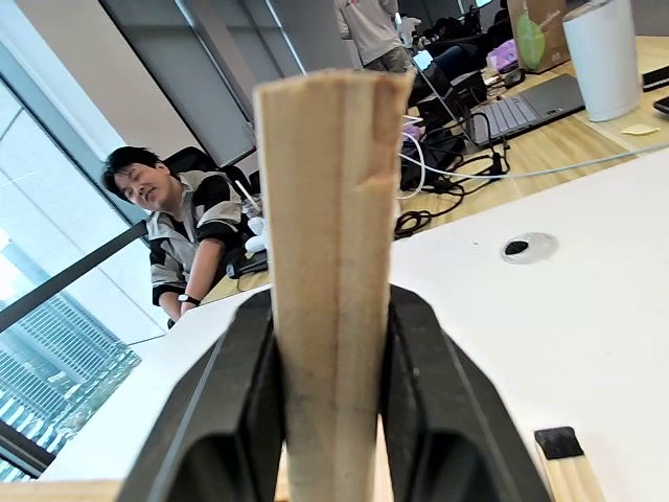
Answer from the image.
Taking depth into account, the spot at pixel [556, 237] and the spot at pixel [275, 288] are 39.3 centimeters apart.
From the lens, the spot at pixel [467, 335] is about 30.9 centimeters away.
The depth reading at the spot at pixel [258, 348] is 6.5 centimeters.
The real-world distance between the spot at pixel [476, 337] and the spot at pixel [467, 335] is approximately 0.9 centimeters.
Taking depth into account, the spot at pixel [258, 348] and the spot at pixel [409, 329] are 3.2 centimeters apart.
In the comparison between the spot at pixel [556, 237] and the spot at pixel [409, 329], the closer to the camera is the spot at pixel [409, 329].
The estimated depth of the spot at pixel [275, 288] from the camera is 6.5 centimeters.
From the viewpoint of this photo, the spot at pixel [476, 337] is 30.2 centimeters away.
